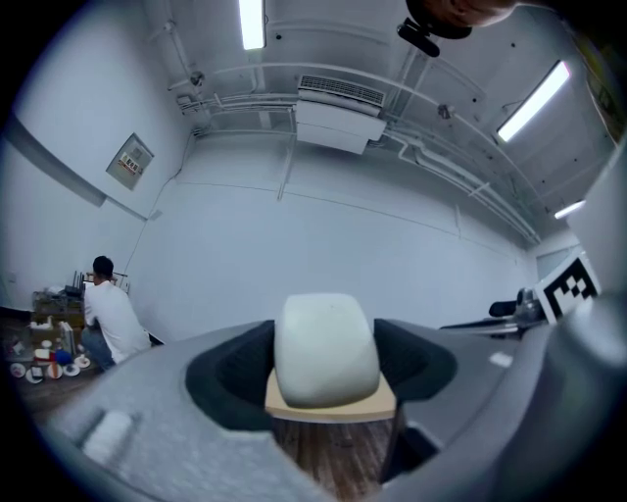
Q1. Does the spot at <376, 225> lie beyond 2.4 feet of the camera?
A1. Yes

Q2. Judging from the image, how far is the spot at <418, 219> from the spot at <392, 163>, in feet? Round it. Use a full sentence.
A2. In the real scene, the spot at <418, 219> and the spot at <392, 163> are separated by 3 feet, point to point.

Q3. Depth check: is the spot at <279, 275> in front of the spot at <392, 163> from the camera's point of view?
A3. Yes

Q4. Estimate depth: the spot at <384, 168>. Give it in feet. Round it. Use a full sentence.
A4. The camera sees the spot at <384, 168> at a depth of 6 feet.

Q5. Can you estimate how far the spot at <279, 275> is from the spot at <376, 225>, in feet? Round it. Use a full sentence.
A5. Measured point to point, the spot at <376, 225> and the spot at <279, 275> are 4 feet apart.

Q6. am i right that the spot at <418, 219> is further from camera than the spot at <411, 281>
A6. Yes

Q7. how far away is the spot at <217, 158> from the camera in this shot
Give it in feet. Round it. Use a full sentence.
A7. Along the camera's viewing axis, the spot at <217, 158> is 5 feet out.

